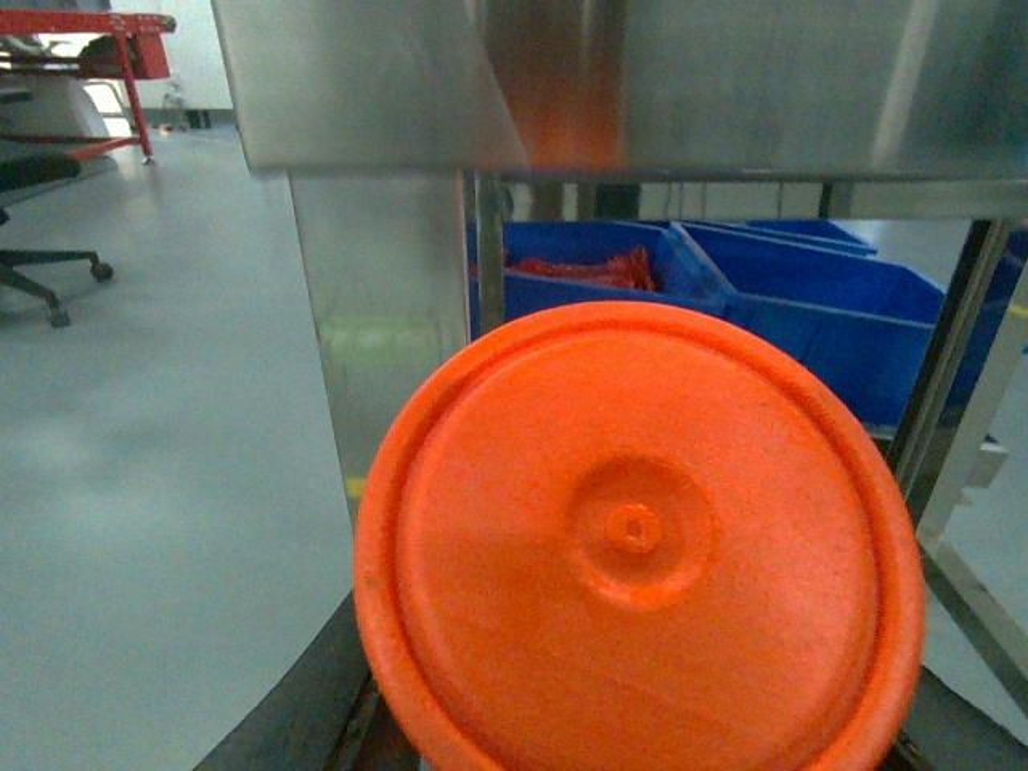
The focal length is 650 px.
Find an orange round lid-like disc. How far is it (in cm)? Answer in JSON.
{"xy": [636, 553], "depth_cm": 6.3}
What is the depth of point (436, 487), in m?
0.063
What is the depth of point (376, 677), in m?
0.062
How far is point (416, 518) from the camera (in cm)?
6.3
